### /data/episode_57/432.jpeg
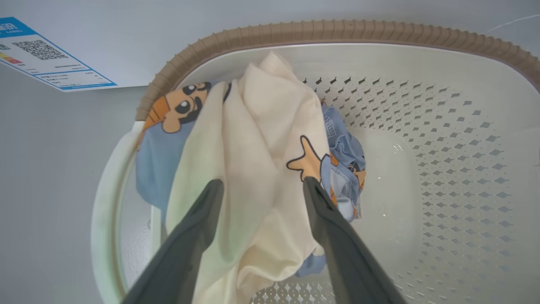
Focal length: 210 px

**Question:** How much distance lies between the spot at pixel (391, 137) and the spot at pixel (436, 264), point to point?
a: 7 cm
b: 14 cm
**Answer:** b

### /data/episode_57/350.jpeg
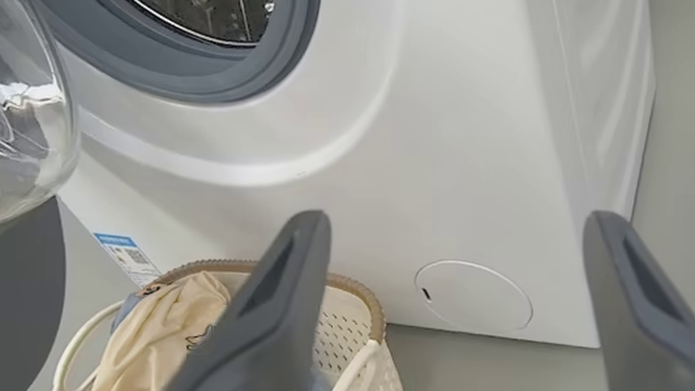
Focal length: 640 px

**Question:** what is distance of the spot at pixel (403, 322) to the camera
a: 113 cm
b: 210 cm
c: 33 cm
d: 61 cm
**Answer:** d

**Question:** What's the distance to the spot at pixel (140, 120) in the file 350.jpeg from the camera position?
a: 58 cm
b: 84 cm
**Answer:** a

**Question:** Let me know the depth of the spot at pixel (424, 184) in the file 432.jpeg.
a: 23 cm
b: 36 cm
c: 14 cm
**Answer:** a

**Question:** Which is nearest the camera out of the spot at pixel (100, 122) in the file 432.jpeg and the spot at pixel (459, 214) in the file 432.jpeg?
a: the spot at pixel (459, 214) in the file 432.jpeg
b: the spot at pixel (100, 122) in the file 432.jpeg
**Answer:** a

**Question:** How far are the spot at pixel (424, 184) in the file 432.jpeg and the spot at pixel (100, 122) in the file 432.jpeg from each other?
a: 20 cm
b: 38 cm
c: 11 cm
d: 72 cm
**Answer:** b

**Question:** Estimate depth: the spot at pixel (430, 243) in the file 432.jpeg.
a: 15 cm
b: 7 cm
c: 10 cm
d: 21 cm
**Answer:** d

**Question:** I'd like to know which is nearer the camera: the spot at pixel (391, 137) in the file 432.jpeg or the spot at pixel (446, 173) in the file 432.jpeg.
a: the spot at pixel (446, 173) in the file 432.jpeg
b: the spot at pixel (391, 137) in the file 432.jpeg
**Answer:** a

